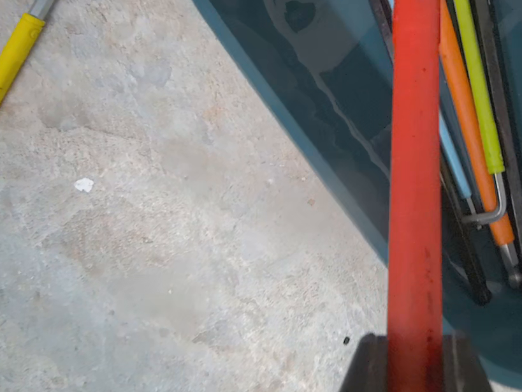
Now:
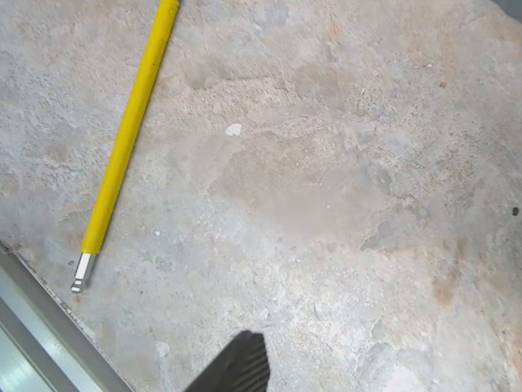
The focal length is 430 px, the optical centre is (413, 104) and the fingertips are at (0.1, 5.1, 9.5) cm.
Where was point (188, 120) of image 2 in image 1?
[33, 160]
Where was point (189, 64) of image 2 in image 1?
[46, 96]
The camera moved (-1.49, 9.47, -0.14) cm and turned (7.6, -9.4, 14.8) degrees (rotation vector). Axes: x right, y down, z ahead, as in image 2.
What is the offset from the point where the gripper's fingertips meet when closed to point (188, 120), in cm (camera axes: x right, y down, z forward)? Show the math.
Match in image 1: (33, 160)
Lens distortion: small
Corrected for the turn = (33, 160) rotated by (-7.6, 9.4, -14.8) degrees = (162, 289)
Disparity in y = 289 − 120 = 169 px
Pixels from centre = 289 − 104 = 185 px
Depth = (focal length × move down − pixels from centre × move ahead) / disparity = (430 × 9.47 − 185 × (-0.14)) / 169 = (4072.1 − (-25.9)) / 169 = 4098 / 169 = 24.2 cm
Right of the camera = (x − centre x) × depth / focal length = (188 − 413) × 24.2 / 430 = -12.7 cm
Down from the camera = (y − centre y) × depth / focal length = (120 − 104) × 24.2 / 430 = 0.9 cm
From the fingertips = (right, down, depth) − fingertips = (-12.7, 0.9, 24.2) − (0.1, 5.1, 9.5) = (-12.8, -4.2, 14.7) cm
Between the fingers? no
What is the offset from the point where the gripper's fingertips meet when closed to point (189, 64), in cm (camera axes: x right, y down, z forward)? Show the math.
Match in image 1: (46, 96)
Lens distortion: small
Corrected for the turn = (46, 96) rotated by (-7.6, 9.4, -14.8) degrees = (164, 227)
Disparity in y = 227 − 64 = 163 px
Pixels from centre = 227 − 104 = 123 px
Depth = (focal length × move down − pixels from centre × move ahead) / disparity = (430 × 9.47 − 123 × (-0.14)) / 163 = (4072.1 − (-17.22)) / 163 = 4089.32 / 163 = 25.1 cm
Right of the camera = (x − centre x) × depth / focal length = (189 − 413) × 25.1 / 430 = -13.1 cm
Down from the camera = (y − centre y) × depth / focal length = (64 − 104) × 25.1 / 430 = -2.3 cm
From the fingertips = (right, down, depth) − fingertips = (-13.1, -2.3, 25.1) − (0.1, 5.1, 9.5) = (-13.2, -7.4, 15.6) cm
Between the fingers? no
